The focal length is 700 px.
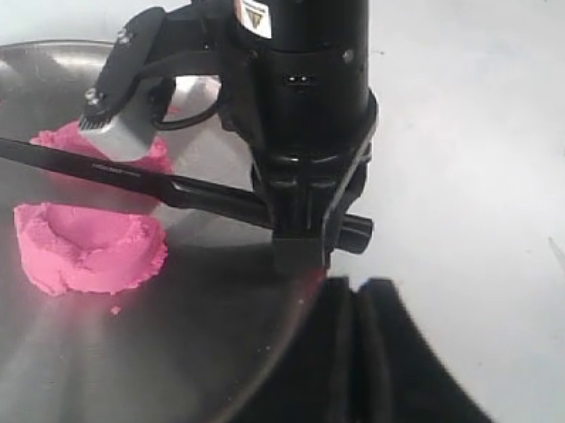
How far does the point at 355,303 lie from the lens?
4.15 inches

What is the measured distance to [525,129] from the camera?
0.519 metres

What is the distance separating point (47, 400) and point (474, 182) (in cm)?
29.5

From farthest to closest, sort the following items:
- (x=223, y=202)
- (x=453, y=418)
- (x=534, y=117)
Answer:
(x=534, y=117), (x=223, y=202), (x=453, y=418)

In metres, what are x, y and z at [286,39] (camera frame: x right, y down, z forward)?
(0.001, -0.064, 0.257)

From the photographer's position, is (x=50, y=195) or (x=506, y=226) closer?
(x=50, y=195)

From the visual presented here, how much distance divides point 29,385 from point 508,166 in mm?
335

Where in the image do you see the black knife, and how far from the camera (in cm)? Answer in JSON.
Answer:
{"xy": [51, 161], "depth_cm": 38.0}

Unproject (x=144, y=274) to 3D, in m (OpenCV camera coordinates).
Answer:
(-0.071, 0.032, 0.377)

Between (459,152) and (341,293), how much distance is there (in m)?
0.402

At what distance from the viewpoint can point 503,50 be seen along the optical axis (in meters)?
0.562

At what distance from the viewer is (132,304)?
0.376m

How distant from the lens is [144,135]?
323 millimetres

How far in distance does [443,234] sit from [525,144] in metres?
0.119

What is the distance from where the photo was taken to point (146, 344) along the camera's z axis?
1.206 ft

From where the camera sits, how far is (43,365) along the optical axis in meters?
0.352

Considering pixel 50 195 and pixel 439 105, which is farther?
pixel 439 105

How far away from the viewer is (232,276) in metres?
0.398
